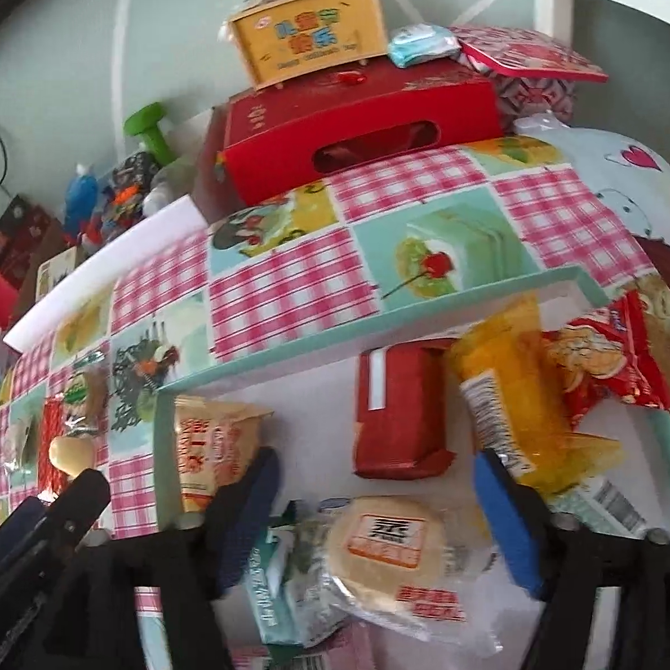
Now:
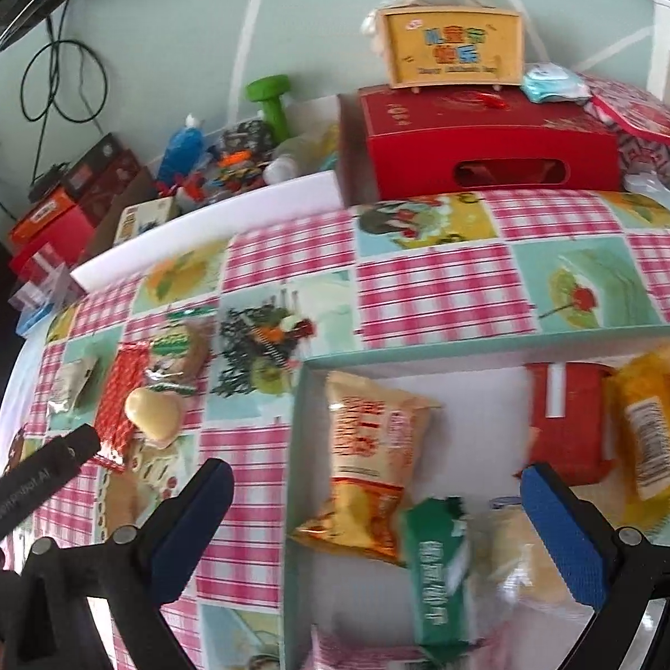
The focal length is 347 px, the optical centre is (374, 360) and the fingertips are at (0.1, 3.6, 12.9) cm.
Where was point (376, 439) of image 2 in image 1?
[203, 455]
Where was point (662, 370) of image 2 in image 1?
[513, 333]
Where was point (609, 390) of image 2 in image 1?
[449, 366]
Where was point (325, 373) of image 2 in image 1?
[174, 398]
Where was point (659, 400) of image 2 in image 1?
[495, 373]
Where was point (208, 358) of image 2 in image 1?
[107, 398]
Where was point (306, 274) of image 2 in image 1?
[171, 303]
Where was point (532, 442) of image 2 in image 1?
[357, 438]
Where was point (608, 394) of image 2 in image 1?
[448, 371]
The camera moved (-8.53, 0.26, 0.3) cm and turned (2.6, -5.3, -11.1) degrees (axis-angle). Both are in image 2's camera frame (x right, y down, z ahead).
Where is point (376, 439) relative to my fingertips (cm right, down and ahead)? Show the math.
Same point in image 1: (203, 455)
Lens distortion: too large to triangulate
Estimated depth ≈ 16.6 cm
Right of the camera = (x − centre x) × depth / focal length = (376 − 374) × 16.6 / 347 = 0.1 cm
Down from the camera = (y − centre y) × depth / focal length = (439 − 360) × 16.6 / 347 = 3.8 cm
From the fingertips = (right, down, depth) − fingertips = (0.1, 3.8, 16.6) − (0.1, 3.6, 12.9) = (0.0, 0.2, 3.7) cm
Between the fingers? no
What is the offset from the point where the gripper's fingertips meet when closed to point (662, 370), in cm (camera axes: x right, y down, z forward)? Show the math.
Same point in image 1: (513, 333)
Lens distortion: too large to triangulate
Estimated depth ≈ 14.5 cm
Right of the camera ≈ 16.2 cm
Down from the camera ≈ 0.6 cm
From the fingertips = (right, down, depth) − fingertips = (16.2, 0.6, 14.5) − (0.1, 3.6, 12.9) = (16.1, -3.0, 1.6) cm
Between the fingers? no
